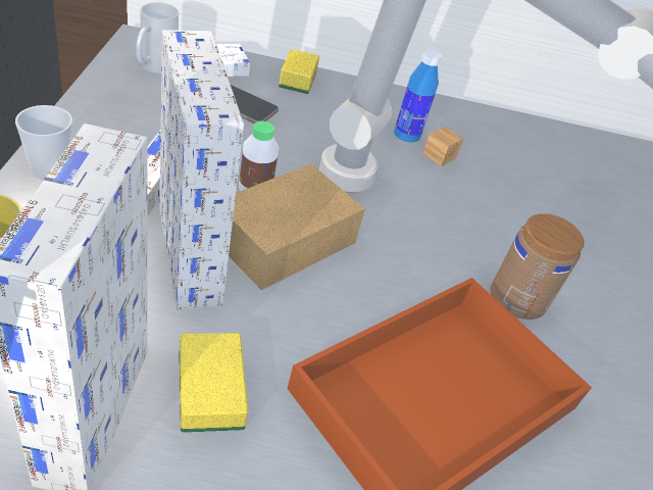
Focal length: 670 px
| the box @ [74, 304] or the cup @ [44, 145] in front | The box |
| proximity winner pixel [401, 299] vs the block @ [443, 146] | Pixel [401, 299] |
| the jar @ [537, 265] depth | 33.6 inches |
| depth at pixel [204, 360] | 28.9 inches |
